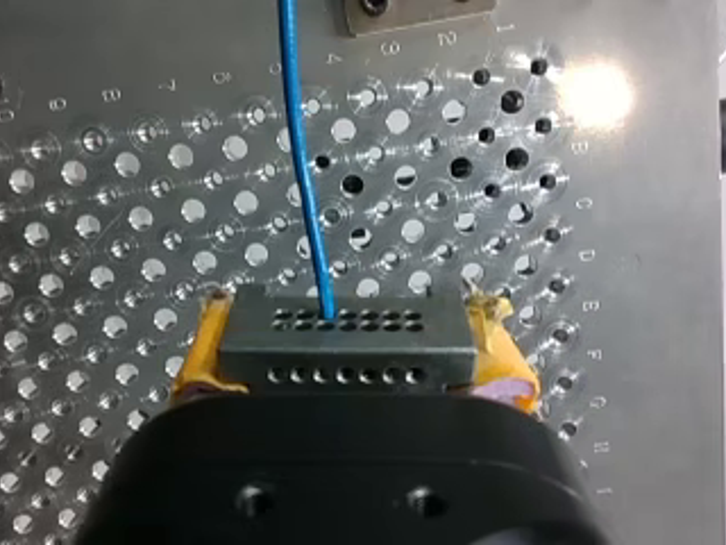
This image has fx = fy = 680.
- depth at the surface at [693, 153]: 269 millimeters
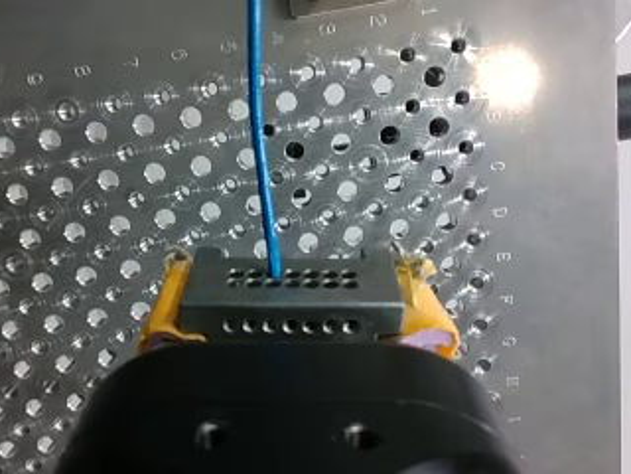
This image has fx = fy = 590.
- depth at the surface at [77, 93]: 261 millimeters
